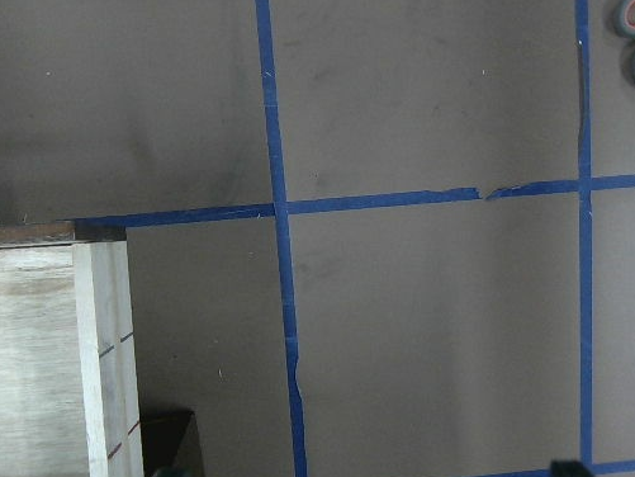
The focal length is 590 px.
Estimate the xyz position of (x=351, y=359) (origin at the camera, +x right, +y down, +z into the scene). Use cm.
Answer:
(2.7, 9.7, 46.7)

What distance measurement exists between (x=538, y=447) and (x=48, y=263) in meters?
0.40

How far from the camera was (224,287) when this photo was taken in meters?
0.46

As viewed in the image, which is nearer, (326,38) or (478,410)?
(326,38)

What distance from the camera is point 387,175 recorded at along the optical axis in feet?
1.49

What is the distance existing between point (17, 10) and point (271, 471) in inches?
15.63

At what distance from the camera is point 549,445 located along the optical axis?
1.576 ft

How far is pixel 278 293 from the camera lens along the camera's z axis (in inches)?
18.07

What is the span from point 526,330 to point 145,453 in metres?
0.30

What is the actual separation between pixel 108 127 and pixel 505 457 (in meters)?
0.41

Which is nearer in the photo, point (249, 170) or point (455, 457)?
point (249, 170)

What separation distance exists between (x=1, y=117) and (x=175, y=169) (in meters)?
0.13

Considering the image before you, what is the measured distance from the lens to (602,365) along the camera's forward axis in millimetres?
476

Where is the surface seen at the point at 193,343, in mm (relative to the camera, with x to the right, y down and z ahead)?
(-97, 82, 460)

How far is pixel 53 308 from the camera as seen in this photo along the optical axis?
1.099ft

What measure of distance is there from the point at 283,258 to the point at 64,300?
170mm

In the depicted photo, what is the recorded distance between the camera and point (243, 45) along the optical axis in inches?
17.33

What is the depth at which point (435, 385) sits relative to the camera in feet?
1.55

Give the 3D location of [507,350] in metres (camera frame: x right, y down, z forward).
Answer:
(0.153, 0.091, 0.471)

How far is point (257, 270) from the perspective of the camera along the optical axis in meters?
0.46
